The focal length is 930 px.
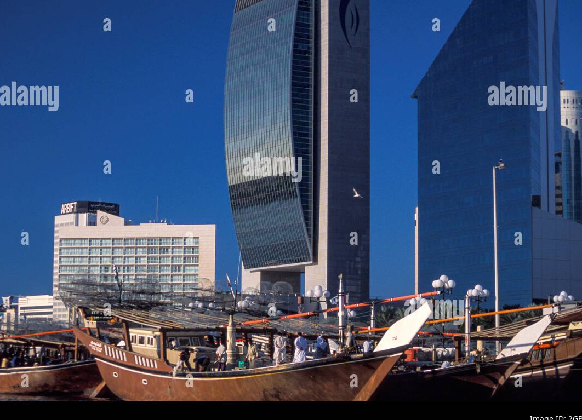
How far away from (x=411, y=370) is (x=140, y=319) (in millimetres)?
15410

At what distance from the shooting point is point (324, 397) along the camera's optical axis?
39809 millimetres

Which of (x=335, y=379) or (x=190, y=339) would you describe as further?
(x=190, y=339)

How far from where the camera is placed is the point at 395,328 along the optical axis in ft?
130

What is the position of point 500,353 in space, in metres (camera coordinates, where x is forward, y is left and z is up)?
(48.14, -10.75, -7.36)

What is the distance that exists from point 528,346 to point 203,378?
50.9 feet

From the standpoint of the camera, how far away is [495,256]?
68.8m

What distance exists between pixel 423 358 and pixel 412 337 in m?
39.7

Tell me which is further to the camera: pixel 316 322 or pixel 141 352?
pixel 316 322

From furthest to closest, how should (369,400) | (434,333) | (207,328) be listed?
(434,333), (207,328), (369,400)

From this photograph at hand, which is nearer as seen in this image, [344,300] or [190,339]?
[344,300]

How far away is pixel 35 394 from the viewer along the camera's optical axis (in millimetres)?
53537

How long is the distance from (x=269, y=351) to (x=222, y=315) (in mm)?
17592

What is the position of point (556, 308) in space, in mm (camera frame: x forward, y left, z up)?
(48380, -13680, -5053)

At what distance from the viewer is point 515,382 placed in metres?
48.3

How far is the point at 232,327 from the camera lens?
43.8 metres

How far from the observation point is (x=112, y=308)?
57001 mm

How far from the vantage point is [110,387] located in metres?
52.1

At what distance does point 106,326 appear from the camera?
6210 cm

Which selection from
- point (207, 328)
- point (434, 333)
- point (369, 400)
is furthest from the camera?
point (434, 333)

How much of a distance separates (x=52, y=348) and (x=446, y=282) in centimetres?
3191

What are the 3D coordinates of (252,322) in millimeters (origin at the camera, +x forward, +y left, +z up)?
(55310, 2293, -6661)

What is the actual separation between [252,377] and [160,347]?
936 cm
